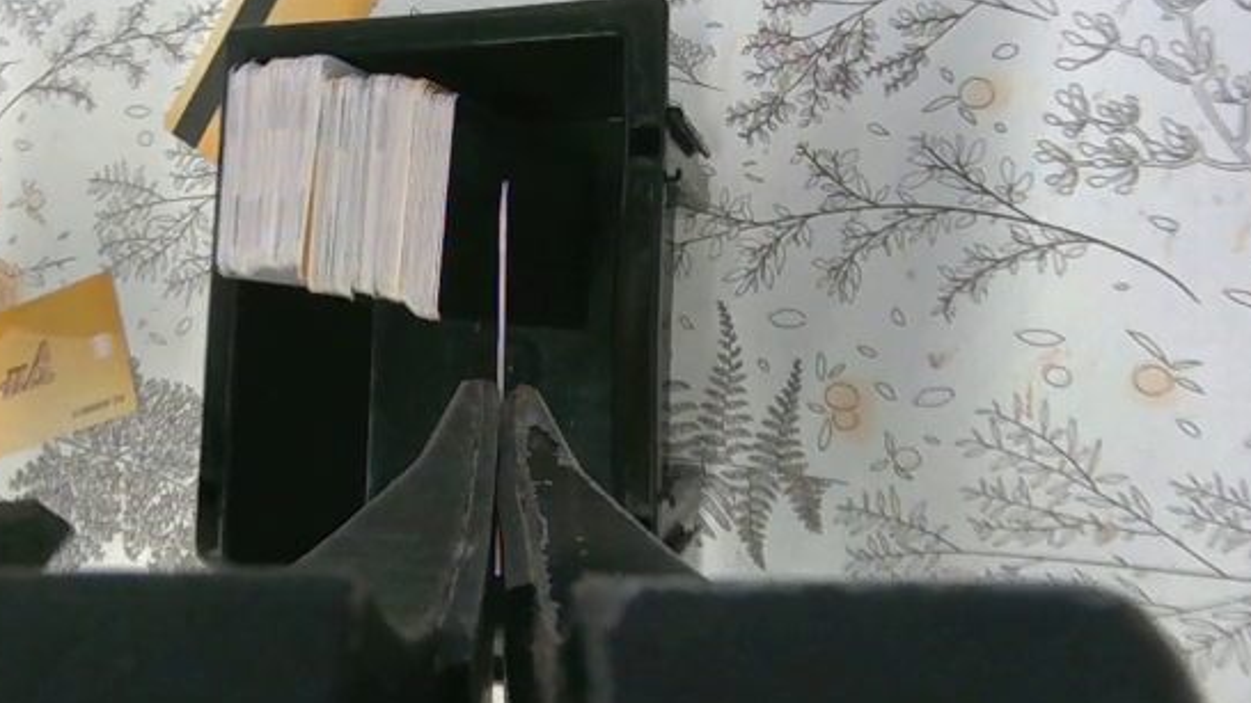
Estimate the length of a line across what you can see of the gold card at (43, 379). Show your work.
Physical size ≈ 5.2 cm
Edges: (18, 308), (62, 433)
Size in pixels = √((62 − 18)² + (433 − 308)²) = 133 px
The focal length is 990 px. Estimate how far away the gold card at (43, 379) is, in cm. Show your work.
Distance from the camera = focal length × physical size ÷ size in pixels = 990 × 5.2 ÷ 133 = 38.7 cm
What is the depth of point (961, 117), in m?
0.28
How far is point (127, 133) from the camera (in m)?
0.37
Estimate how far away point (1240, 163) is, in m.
0.26
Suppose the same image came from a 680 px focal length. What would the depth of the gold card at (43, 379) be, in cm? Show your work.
Distance from the camera = focal length × physical size ÷ size in pixels = 680 × 5.2 ÷ 133 = 26.6 cm
